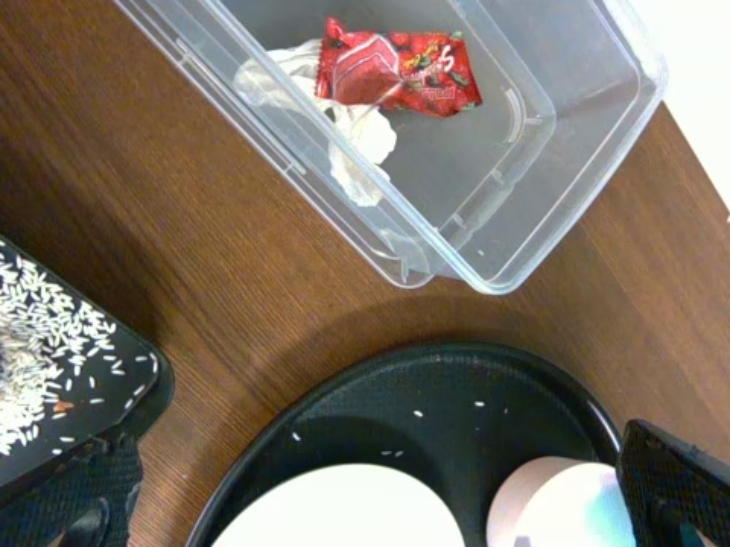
**Say the depth of pixel 347,52. (Unit: inches)**
11.1 inches

**Which lies at a shorter distance from the camera: pixel 123,313 or pixel 613,292?**
pixel 123,313

**Which object lies further away from the lens, pixel 677,243 or pixel 447,56?**
pixel 677,243

**Pixel 376,462 or pixel 359,164: which one is farther away from the camera?**
pixel 376,462

